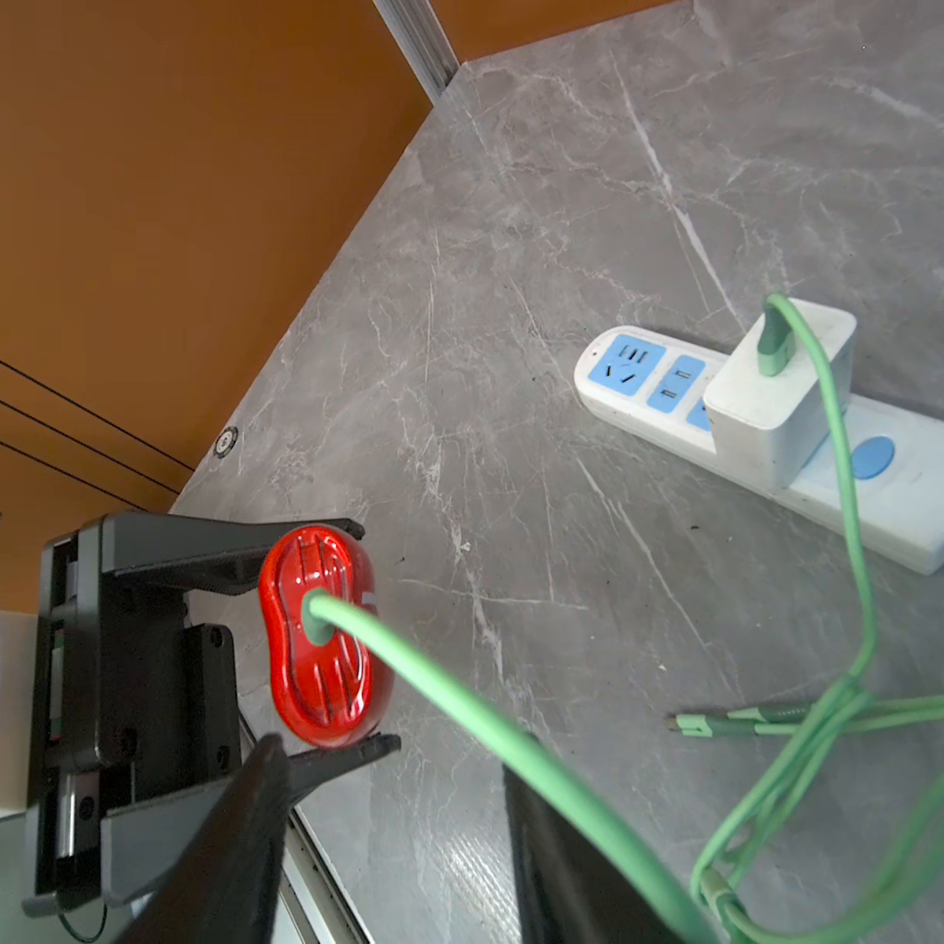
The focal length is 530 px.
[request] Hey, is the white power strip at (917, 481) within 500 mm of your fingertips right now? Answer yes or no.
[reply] yes
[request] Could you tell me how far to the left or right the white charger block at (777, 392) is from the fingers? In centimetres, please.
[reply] right by 14.6
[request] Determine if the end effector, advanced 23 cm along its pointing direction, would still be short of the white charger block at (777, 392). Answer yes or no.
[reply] no
